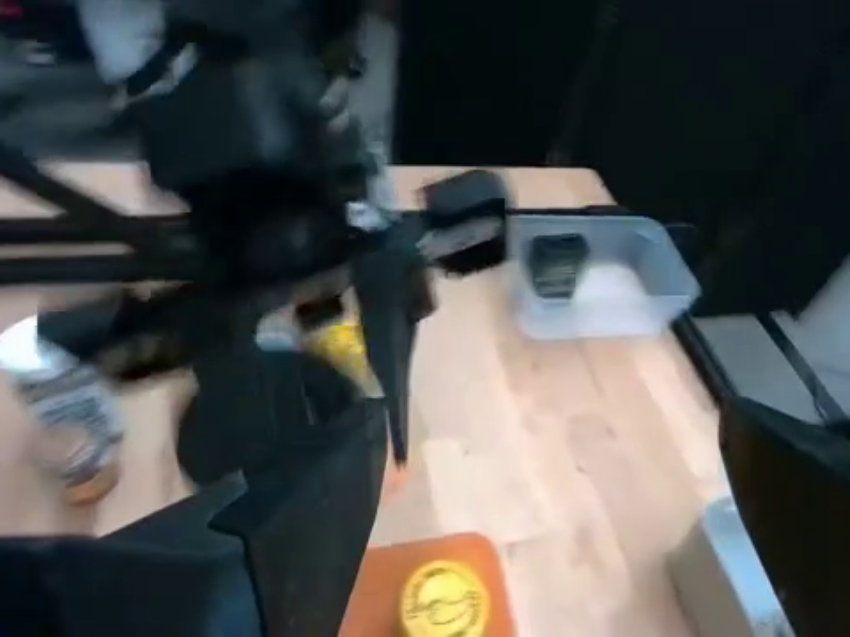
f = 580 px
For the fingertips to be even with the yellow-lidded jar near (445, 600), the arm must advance 13.6cm.
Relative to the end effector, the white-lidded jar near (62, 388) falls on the left.
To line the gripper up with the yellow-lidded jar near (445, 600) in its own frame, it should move 3.7cm to the left and 18.9cm down.
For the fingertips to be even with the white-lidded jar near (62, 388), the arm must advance 23.6cm.
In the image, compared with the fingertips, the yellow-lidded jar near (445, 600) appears lower.
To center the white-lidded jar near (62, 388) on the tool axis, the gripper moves 29.3cm to the left and 11.6cm down.
